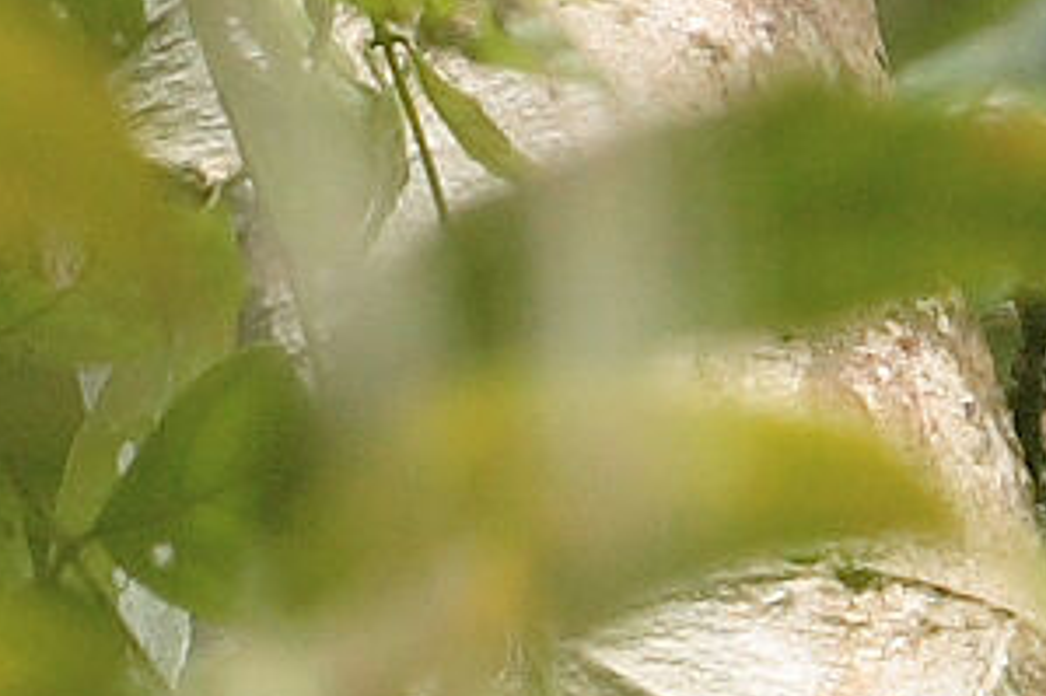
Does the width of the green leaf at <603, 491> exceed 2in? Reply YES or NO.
NO
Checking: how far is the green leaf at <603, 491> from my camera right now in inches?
24.2
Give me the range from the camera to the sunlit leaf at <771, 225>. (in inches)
23.6
